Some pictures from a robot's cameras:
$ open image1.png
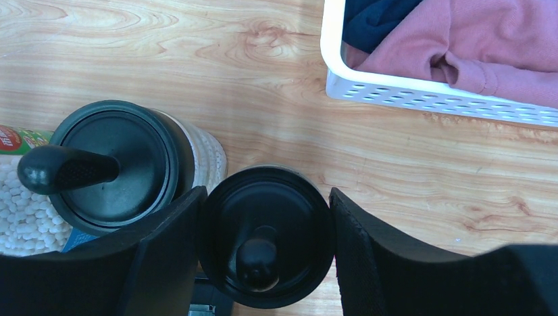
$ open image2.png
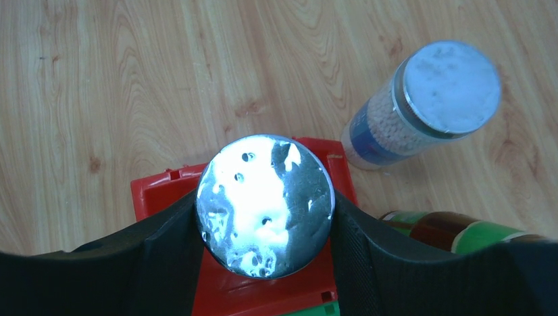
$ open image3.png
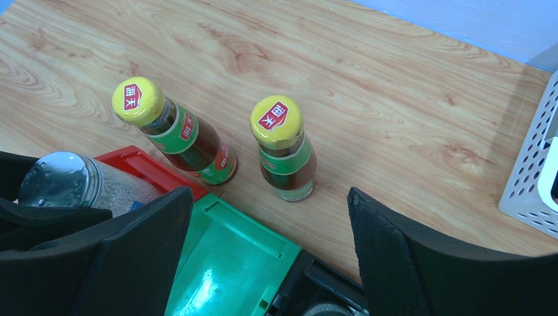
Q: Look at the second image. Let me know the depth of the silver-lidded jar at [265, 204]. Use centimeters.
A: 11.2 cm
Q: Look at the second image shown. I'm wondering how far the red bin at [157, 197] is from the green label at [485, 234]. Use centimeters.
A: 21.5 cm
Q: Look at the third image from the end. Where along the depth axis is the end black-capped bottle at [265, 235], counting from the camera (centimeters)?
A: 10.7 cm
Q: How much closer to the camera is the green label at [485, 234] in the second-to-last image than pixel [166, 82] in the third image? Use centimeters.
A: 26.2 cm
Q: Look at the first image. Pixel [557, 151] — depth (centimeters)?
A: 23.3 cm
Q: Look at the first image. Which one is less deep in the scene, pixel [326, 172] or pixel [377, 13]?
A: Pixel [377, 13]
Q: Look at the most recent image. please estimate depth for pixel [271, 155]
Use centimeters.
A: 20.0 cm
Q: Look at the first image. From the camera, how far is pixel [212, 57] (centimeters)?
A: 23.8 cm
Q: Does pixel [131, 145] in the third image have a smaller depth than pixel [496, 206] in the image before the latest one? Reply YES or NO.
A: NO
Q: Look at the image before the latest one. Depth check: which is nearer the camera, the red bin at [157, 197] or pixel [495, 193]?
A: The red bin at [157, 197]
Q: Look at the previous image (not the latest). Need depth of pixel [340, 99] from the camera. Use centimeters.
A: 31.7 cm
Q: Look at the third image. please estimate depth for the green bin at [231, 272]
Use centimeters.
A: 33.3 cm
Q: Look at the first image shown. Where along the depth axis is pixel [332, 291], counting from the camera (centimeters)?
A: 23.3 cm
